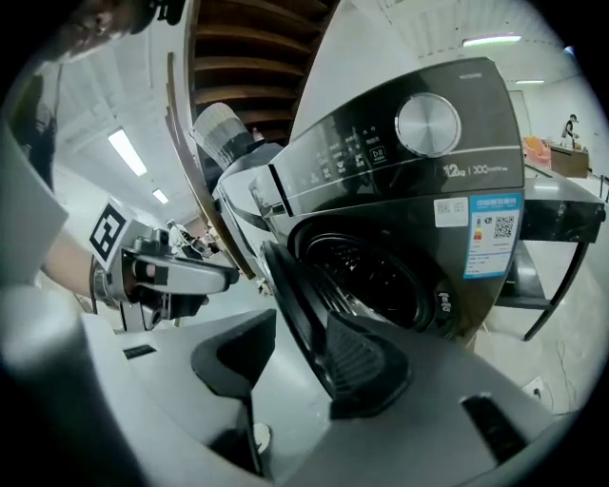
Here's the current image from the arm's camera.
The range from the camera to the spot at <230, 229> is 110 cm.
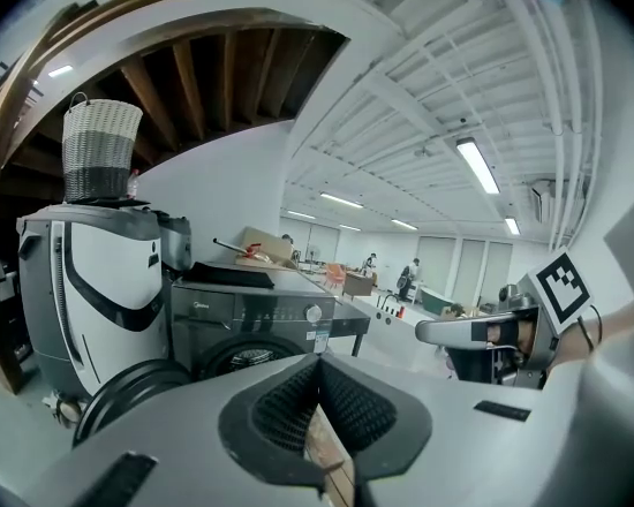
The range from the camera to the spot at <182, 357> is 46 cm.
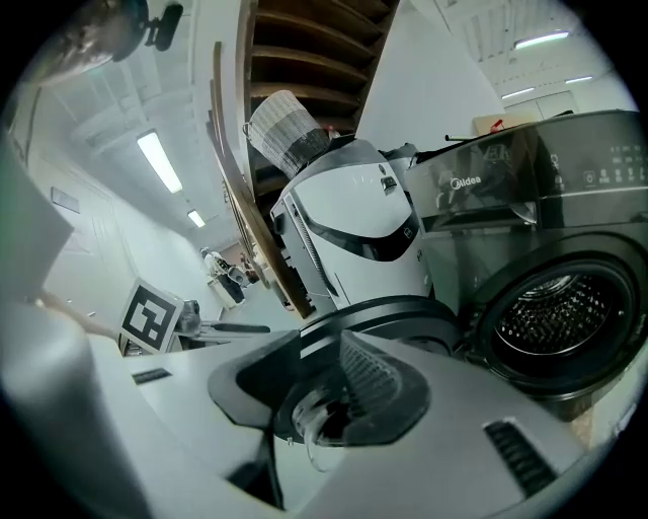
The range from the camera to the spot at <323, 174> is 53 cm.
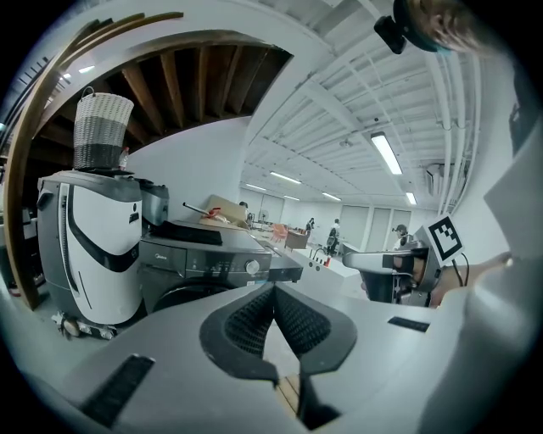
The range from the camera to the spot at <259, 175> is 507 cm.
